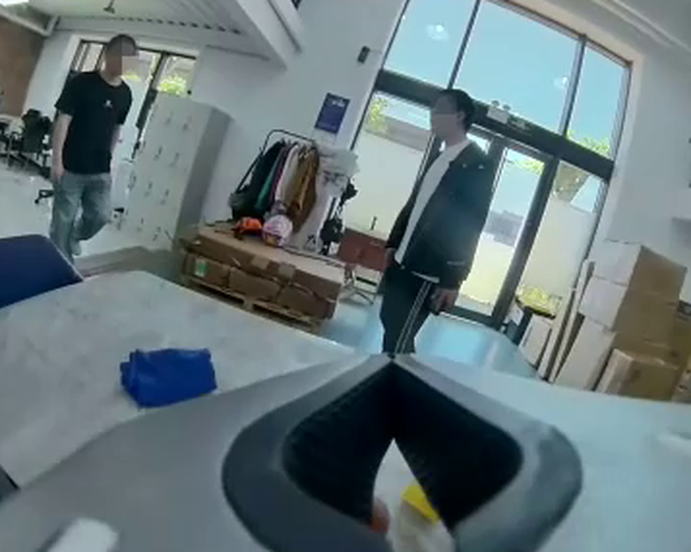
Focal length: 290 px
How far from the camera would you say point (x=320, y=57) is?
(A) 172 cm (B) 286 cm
(B) 286 cm
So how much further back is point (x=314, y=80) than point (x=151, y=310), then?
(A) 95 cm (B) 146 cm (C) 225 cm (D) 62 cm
(C) 225 cm
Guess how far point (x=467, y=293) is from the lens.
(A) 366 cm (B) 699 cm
(A) 366 cm
